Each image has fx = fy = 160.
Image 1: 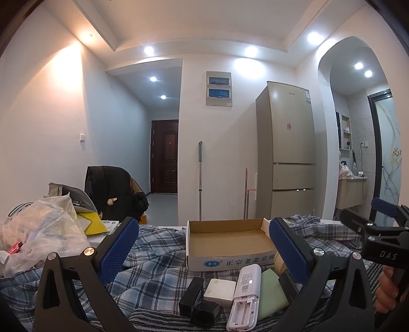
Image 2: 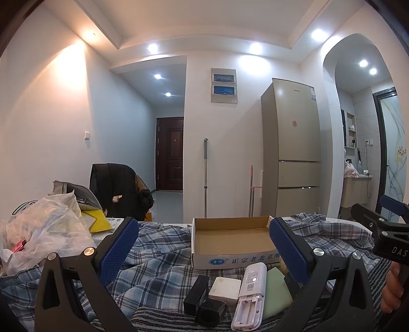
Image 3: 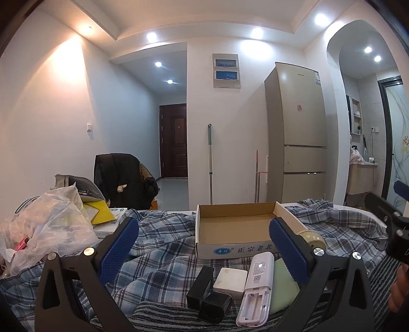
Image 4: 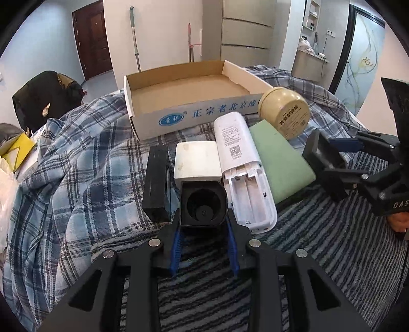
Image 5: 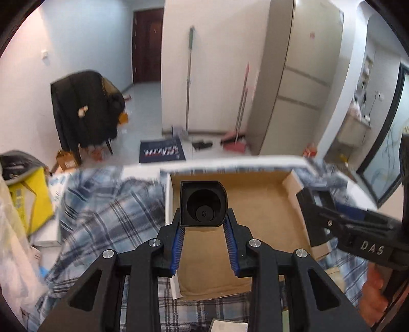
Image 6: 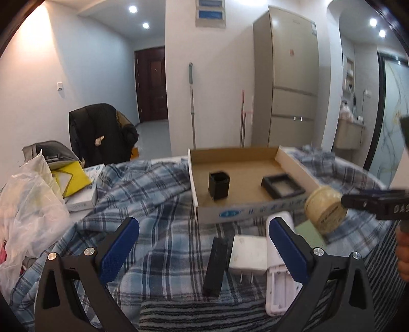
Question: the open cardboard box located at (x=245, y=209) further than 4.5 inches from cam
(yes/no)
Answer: yes

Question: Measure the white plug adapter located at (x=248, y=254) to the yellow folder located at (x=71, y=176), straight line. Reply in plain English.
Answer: About 16.2 inches apart.

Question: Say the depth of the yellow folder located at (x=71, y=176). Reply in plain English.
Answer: The depth is 11.4 inches.

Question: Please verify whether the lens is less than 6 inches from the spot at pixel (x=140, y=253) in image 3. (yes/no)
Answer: no

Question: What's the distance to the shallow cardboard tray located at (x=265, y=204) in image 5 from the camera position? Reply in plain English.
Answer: Roughly 10.6 inches from the viewpoint.

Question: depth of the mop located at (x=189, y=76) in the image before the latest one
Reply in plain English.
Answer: Roughly 50.0 inches from the viewpoint.

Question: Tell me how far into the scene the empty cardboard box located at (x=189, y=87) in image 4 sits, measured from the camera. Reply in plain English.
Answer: Around 11.3 inches.

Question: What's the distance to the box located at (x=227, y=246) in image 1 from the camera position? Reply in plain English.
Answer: About 14.5 inches.

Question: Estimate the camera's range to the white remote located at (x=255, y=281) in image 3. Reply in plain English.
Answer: Roughly 6.9 inches.

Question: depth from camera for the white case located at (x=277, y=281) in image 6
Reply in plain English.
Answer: Somewhere near 5.0 inches.

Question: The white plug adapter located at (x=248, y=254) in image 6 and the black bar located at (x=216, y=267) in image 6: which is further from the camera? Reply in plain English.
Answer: The white plug adapter is further away.

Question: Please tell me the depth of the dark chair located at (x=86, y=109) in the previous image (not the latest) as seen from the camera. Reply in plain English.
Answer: The dark chair located at (x=86, y=109) in the previous image (not the latest) sits about 34.4 inches away.

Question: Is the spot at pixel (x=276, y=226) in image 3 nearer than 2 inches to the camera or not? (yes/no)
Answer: no

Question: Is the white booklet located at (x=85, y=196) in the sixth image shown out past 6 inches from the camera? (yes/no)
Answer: yes

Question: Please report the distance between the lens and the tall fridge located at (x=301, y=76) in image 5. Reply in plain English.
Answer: 33.6 inches.

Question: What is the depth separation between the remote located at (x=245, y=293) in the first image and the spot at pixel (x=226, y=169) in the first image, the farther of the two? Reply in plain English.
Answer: I'd say 64.4 inches.

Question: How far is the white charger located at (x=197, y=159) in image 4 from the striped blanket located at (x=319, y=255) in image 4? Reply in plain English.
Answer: I'd say 5.7 inches.

